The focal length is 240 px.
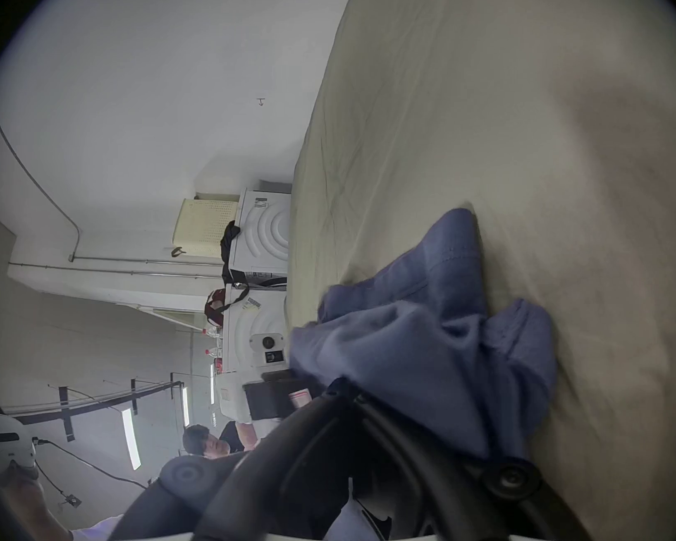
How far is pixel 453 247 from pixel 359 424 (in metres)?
0.077

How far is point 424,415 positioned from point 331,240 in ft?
0.828

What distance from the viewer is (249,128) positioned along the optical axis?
3.539 ft

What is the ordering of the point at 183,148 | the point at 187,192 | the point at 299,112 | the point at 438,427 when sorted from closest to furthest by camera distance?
1. the point at 438,427
2. the point at 299,112
3. the point at 183,148
4. the point at 187,192

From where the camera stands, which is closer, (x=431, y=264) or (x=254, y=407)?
(x=431, y=264)

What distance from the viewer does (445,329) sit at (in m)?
0.077

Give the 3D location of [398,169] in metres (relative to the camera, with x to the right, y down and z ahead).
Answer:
(0.038, -0.065, 0.139)

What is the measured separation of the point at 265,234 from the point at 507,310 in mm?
1366

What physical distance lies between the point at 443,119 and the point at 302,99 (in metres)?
1.153

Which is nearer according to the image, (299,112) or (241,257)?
(299,112)

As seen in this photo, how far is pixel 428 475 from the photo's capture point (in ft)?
0.138

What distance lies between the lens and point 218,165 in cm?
130.9

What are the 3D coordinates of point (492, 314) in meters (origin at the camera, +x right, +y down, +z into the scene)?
(0.055, 0.015, 0.071)

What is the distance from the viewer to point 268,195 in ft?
4.666

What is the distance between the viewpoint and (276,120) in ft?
3.449

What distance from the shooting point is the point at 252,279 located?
1.299 metres

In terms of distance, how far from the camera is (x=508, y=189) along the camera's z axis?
6.4cm

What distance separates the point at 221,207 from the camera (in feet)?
4.998

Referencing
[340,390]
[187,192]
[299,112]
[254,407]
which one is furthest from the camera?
[187,192]

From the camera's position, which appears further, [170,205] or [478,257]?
[170,205]

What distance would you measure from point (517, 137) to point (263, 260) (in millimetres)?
1299

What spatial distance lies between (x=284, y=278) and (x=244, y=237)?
33.1 cm

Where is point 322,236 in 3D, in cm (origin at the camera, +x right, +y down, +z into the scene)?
(-2.3, -5.1, 35.5)
